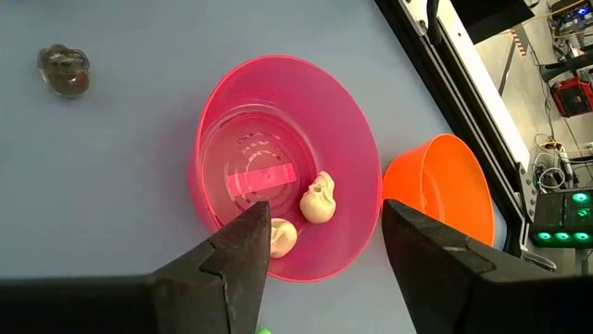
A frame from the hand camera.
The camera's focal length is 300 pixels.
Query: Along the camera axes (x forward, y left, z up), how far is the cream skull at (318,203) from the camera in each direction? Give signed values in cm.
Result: (19.1, -1.5, -2.4)
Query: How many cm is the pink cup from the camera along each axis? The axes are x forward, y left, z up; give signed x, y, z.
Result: (20.8, 0.7, 2.4)
